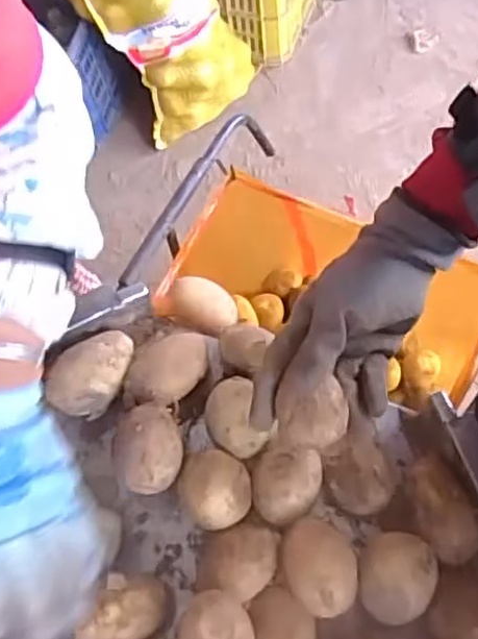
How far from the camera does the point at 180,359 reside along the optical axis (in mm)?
569

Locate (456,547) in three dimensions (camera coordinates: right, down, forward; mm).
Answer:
(157, 161, 513)

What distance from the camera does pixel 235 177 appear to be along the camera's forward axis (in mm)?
718

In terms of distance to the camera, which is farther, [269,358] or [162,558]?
[162,558]

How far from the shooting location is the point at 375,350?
20.49 inches

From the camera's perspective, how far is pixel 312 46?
66.55 inches

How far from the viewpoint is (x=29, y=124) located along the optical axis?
0.446 meters

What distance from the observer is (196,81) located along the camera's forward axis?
1.470 meters

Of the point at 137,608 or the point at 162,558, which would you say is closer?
the point at 137,608

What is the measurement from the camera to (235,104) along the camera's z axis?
1579 millimetres

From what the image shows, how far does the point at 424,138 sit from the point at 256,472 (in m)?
1.237

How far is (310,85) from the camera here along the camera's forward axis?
1.648 meters

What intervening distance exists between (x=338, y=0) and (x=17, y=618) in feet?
5.579

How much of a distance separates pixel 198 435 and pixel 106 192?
1.112 m

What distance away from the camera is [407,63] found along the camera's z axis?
1667mm

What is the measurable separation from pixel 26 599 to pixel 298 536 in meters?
0.187

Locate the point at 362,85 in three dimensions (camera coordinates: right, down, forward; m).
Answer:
(0.306, -0.578, 1.646)

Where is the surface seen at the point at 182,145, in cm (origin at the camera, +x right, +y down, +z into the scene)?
(-12.8, -40.8, 157.8)

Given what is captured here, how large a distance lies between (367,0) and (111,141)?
793 millimetres

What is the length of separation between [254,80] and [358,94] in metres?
0.257
